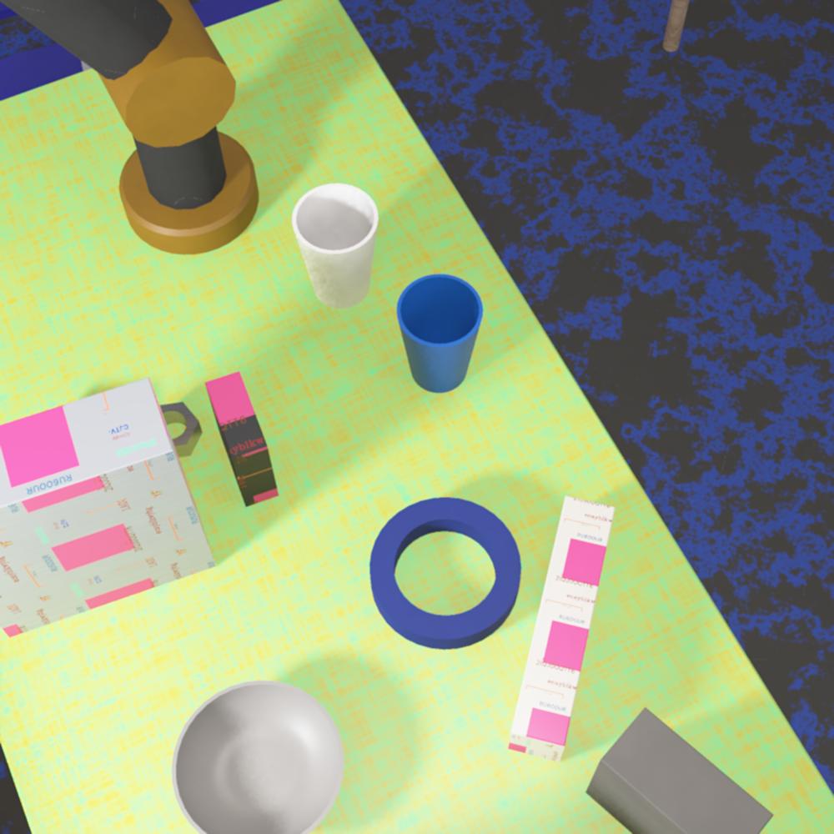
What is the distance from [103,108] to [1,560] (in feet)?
1.676

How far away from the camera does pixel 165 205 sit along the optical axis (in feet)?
3.759

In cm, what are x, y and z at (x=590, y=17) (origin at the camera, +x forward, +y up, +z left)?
(246.1, 72.4, -31.3)

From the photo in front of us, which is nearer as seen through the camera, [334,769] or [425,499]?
[334,769]

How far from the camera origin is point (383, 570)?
100.3 cm

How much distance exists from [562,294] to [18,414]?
4.058 feet

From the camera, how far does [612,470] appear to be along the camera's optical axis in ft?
3.498

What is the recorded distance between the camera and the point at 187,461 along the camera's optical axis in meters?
1.073

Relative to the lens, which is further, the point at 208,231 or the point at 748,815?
the point at 208,231

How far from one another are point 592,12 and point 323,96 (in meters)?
1.358

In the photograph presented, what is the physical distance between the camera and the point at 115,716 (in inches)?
38.48

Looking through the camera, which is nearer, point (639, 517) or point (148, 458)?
point (148, 458)

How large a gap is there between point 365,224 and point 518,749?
1.411 ft

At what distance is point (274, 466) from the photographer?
1070 millimetres

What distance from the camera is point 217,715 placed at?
96.0 centimetres

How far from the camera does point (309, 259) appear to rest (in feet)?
3.528

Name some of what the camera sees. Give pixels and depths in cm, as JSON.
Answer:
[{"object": "cup", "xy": [337, 229], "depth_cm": 112.2}, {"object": "bowl", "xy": [258, 761], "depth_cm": 95.8}]

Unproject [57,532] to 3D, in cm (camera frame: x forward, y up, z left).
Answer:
(89.3, -7.6, 23.6)
